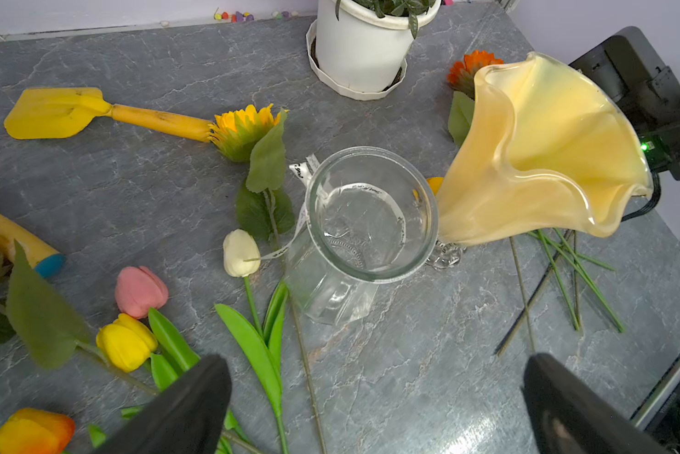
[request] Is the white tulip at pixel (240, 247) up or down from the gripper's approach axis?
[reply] It's down.
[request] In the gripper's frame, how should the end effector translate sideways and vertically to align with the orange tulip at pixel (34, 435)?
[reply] Go 24.8cm to the left and 16.3cm down.
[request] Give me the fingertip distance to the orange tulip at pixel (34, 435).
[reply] My estimate: 30.4cm.
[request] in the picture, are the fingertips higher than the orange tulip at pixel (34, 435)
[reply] Yes.
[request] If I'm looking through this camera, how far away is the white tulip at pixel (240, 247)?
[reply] Around 31.3cm.
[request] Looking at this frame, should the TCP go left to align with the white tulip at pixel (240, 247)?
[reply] yes
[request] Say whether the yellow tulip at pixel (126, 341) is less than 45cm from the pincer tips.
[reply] yes
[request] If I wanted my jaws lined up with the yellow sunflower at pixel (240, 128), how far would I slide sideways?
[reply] Estimate: 14.2cm to the left.
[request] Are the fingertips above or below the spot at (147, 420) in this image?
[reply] The fingertips appear above the spot at (147, 420) in the image.
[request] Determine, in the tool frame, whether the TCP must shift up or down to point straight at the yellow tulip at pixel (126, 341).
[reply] You'd move down.
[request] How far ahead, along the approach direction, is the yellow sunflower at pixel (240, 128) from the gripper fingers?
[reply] The yellow sunflower at pixel (240, 128): 27.0cm.
